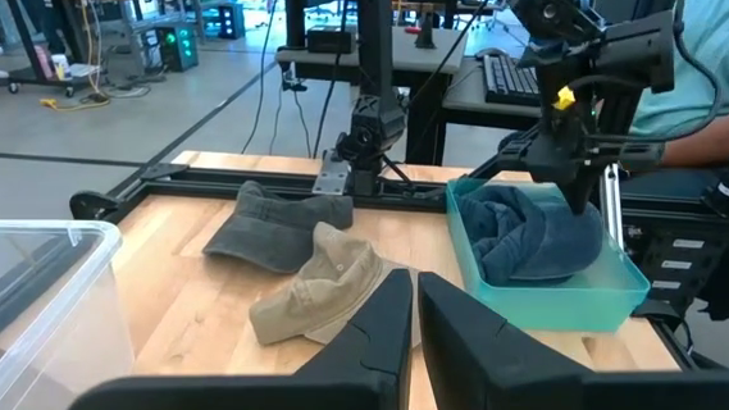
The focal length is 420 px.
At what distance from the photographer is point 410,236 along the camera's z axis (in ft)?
2.041

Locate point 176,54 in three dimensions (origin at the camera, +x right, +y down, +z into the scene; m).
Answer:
(-2.061, -1.648, 4.555)

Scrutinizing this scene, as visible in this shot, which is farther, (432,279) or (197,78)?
(197,78)

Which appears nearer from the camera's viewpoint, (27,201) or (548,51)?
(548,51)

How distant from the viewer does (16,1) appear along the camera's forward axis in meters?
3.569

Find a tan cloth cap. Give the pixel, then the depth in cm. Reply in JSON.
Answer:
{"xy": [319, 287], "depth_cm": 43.6}

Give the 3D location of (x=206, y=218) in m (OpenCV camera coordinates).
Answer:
(-0.245, 0.021, 0.647)

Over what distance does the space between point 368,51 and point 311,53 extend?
1.724 ft

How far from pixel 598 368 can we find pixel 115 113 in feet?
13.313

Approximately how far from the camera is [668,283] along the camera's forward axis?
27.46 inches

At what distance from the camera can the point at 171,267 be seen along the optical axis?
1.783 ft

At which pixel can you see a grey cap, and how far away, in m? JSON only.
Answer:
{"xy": [277, 222], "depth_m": 0.582}

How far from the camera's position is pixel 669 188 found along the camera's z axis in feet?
2.450

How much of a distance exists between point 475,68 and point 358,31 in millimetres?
816

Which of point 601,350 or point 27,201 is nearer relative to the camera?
point 601,350

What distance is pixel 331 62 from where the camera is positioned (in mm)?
1040

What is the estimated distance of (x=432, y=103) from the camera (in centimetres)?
106.5

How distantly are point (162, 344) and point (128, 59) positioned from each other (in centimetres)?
470.6

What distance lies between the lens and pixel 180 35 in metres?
4.501
